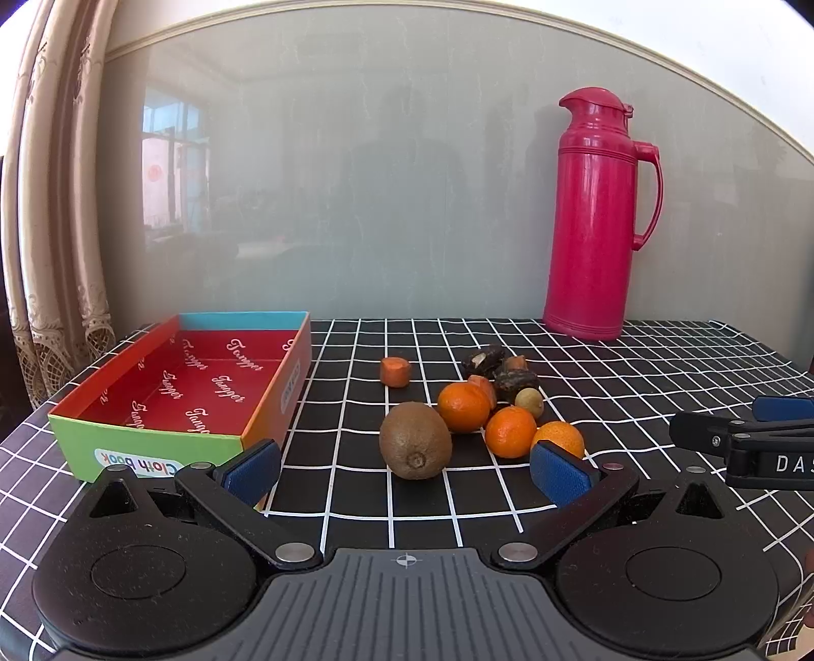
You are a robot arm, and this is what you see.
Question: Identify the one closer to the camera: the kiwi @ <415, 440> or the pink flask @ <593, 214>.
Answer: kiwi

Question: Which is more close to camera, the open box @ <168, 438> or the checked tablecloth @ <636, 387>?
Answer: open box

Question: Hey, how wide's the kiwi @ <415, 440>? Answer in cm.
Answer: 5

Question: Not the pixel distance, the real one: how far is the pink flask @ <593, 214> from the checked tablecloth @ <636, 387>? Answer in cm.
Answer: 25

